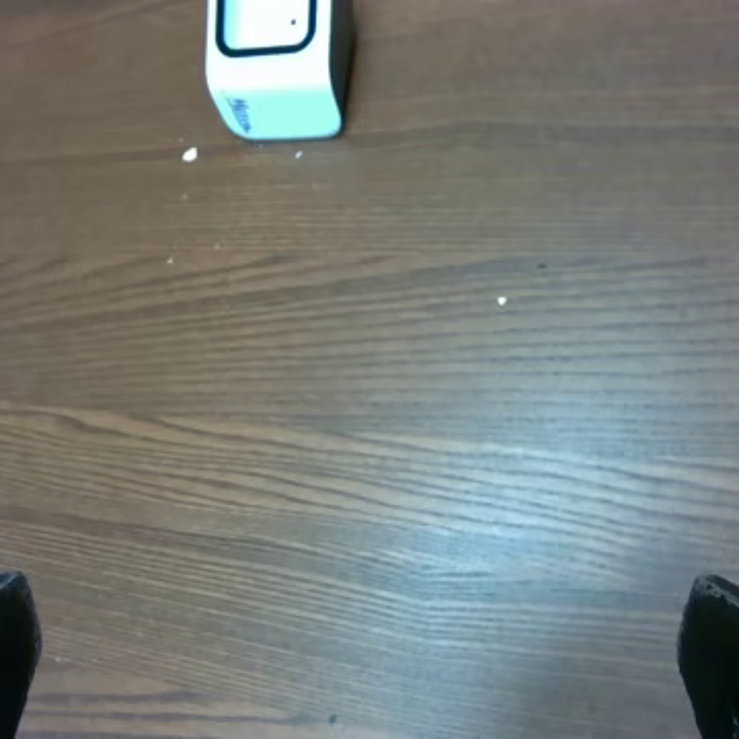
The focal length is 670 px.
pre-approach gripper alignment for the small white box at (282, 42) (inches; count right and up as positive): -2, +3
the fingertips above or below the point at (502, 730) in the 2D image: above
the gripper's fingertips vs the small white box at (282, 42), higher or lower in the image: lower
